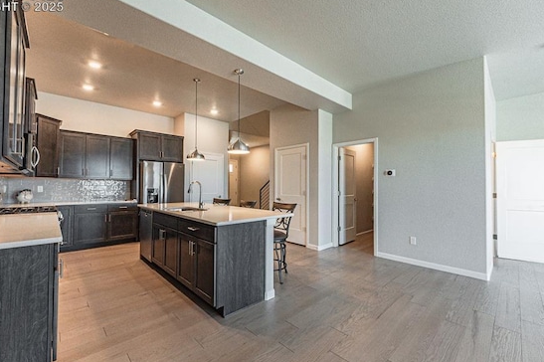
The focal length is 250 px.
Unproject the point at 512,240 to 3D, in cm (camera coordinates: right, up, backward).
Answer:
(402, -100, -441)

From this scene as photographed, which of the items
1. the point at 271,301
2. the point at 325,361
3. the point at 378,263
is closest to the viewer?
the point at 325,361

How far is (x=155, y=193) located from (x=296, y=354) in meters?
4.48

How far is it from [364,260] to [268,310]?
2.36m

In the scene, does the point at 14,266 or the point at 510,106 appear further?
the point at 510,106

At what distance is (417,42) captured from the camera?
10.2 feet

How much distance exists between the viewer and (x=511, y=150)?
14.6ft

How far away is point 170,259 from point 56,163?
3282 mm

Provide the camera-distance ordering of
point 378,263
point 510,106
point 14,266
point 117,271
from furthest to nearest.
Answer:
point 510,106 → point 378,263 → point 117,271 → point 14,266

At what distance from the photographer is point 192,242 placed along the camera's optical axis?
2.51 meters

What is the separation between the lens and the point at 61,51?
313 cm

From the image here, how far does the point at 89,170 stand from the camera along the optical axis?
475 centimetres

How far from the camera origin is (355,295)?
9.08 ft

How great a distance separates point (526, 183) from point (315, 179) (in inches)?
132

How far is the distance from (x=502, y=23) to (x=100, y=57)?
470 cm

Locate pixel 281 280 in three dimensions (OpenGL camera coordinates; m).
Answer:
(0.11, -1.25, -3.10)

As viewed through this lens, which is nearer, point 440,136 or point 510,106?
point 440,136

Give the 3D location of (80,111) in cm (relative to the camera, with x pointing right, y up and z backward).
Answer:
(-390, 139, -493)

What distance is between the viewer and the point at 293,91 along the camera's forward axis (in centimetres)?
385

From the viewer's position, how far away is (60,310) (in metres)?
2.25

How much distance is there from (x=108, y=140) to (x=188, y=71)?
2.56 meters

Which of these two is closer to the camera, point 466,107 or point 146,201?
point 466,107

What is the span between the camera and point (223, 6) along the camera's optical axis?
2.41 meters
